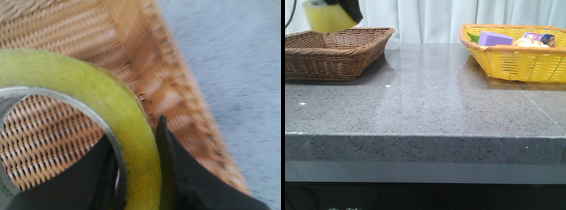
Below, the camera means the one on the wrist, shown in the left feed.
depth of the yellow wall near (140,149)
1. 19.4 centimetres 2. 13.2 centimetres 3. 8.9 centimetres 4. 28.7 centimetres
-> 3. 8.9 centimetres
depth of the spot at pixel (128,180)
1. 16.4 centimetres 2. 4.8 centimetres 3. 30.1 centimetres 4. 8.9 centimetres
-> 4. 8.9 centimetres
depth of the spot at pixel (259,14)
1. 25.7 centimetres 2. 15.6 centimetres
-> 1. 25.7 centimetres
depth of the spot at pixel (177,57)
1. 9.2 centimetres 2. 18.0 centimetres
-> 2. 18.0 centimetres
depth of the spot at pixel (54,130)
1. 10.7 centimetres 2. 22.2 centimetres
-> 2. 22.2 centimetres
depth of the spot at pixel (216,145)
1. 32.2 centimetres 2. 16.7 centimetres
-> 2. 16.7 centimetres
